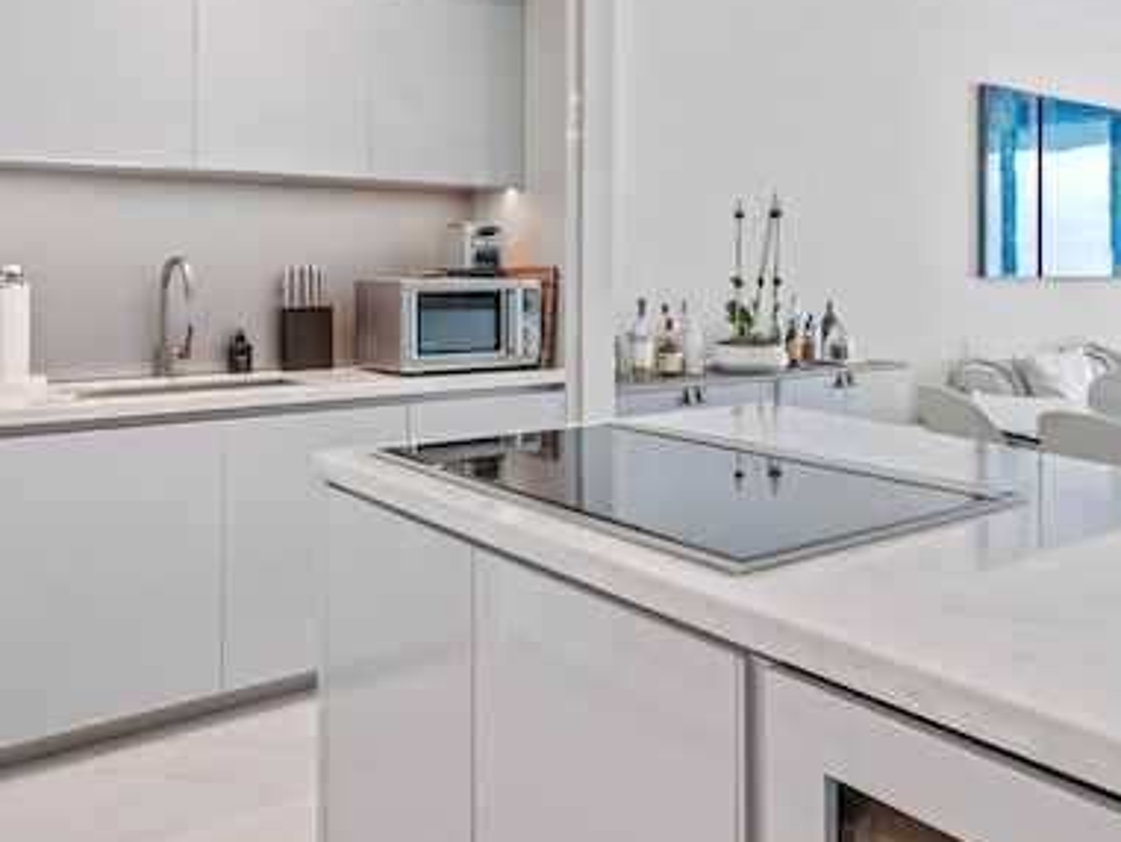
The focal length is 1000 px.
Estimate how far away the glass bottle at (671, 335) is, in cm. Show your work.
Endpoints: (666, 302), (669, 376)
Actual size ≈ 29.2 cm
Size in pixels = sqrt((669 - 666)^2 + (376 - 302)^2) = 74 px
Distance from the camera = focal length * actual size / size in pixels = 1000 * 29.2 / 74 = 394.6 cm
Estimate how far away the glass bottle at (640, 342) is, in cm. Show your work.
Endpoints: (637, 298), (643, 377)
Actual size ≈ 30.2 cm
Size in pixels = sqrt((643 - 637)^2 + (377 - 298)^2) = 79 px
Distance from the camera = focal length * actual size / size in pixels = 1000 * 30.2 / 79 = 382.3 cm
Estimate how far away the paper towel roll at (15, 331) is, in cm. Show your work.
Endpoints: (15, 265), (15, 383)
Actual size ≈ 29.1 cm
Size in pixels = 383 - 265 = 118 px
Distance from the camera = focal length * actual size / size in pixels = 1000 * 29.1 / 118 = 246.6 cm
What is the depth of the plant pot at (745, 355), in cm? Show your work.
Endpoints: (710, 357), (789, 359)
Actual size ≈ 31.4 cm
Size in pixels = sqrt((789 - 710)^2 + (359 - 357)^2) = 79 px
Distance from the camera = focal length * actual size / size in pixels = 1000 * 31.4 / 79 = 397.5 cm
